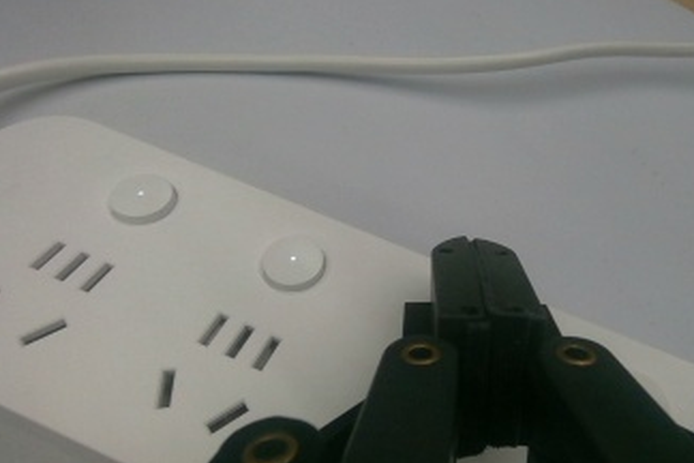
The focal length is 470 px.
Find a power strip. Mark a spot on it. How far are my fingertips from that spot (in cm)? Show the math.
Where the fingertips would meet: pixel (454, 277), depth: about 11.2 cm
Power strip: pixel (183, 309), depth: about 10.2 cm
Ahead = object depth - fingertip depth = 10.2 - 11.2 = -1.0 cm
Right of the fingertips: about -6.0 cm
Down from the fingertips: about 0.6 cm
Straight-line distance = sqrt(ahead^2 + right^2 + down^2) = sqrt((-1.0)^2 + (-6.0)^2 + 0.6^2) = 6.1 cm
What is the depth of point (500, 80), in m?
0.227
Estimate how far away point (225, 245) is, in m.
0.113
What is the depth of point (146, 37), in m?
0.204
